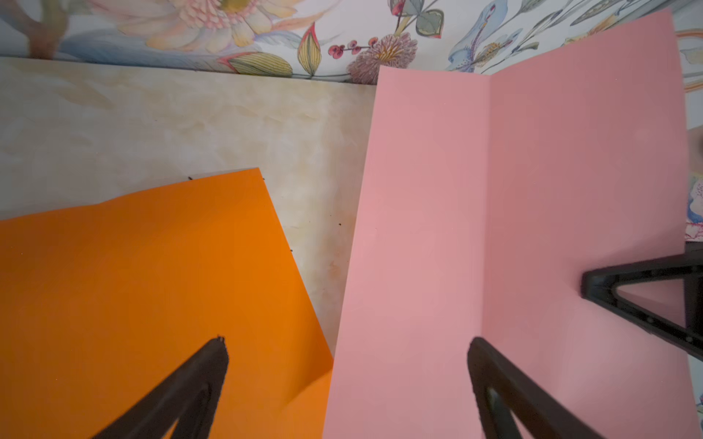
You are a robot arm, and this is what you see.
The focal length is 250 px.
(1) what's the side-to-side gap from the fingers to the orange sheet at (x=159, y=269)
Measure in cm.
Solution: 12.3 cm to the left to line up with the orange sheet at (x=159, y=269).
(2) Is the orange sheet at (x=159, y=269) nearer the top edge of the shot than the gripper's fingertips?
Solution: Yes.
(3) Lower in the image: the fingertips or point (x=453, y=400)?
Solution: Point (x=453, y=400) is lower in the image.
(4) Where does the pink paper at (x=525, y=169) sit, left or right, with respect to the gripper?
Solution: I'd say right.
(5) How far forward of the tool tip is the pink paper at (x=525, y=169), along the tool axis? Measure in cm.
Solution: Estimated 11.8 cm.
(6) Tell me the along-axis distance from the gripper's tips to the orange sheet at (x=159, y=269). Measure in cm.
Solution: Still 6.6 cm.
